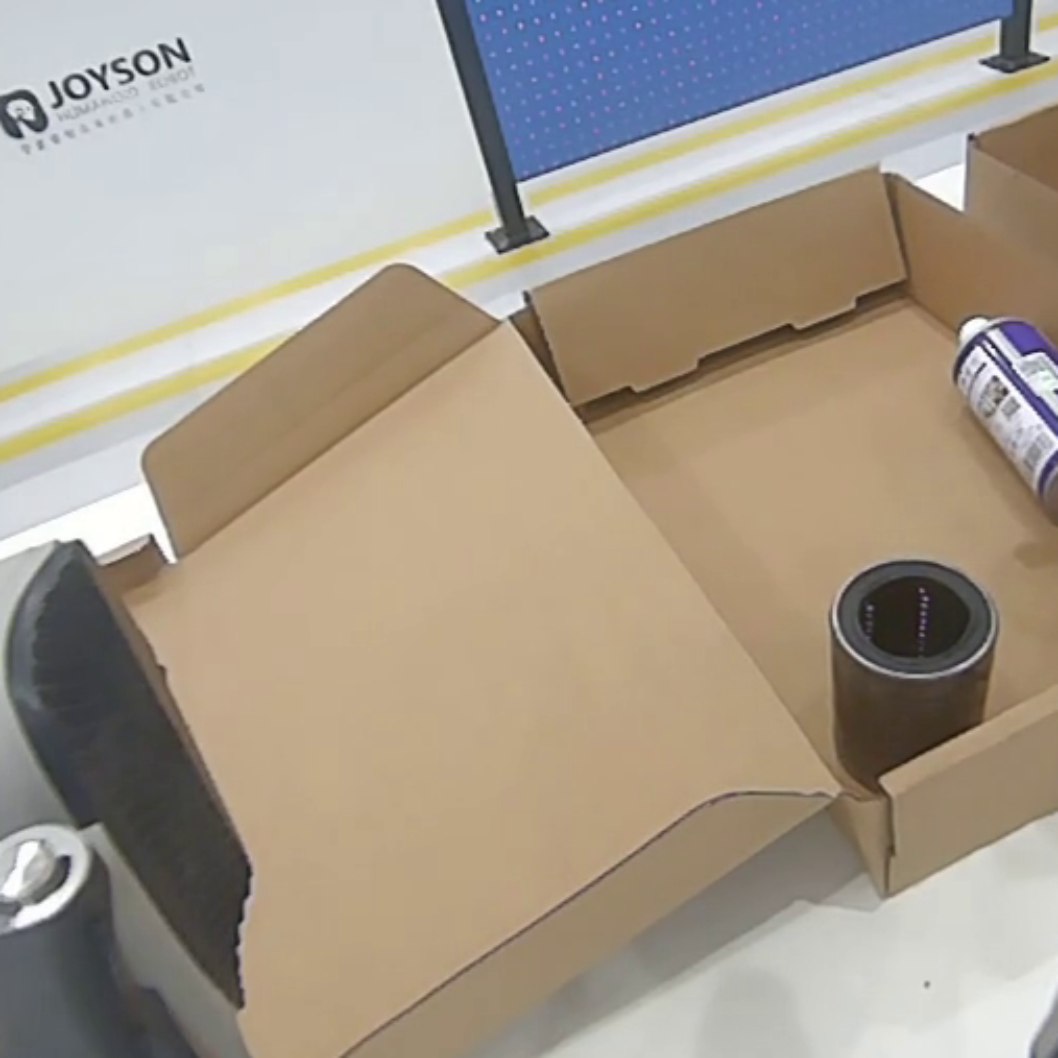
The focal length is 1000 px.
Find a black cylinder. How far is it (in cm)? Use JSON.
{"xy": [912, 624], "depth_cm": 32.5}
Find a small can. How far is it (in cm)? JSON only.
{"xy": [1015, 378], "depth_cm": 42.5}
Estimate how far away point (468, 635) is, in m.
0.38
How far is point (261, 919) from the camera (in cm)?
33.9
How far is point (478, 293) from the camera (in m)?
2.31
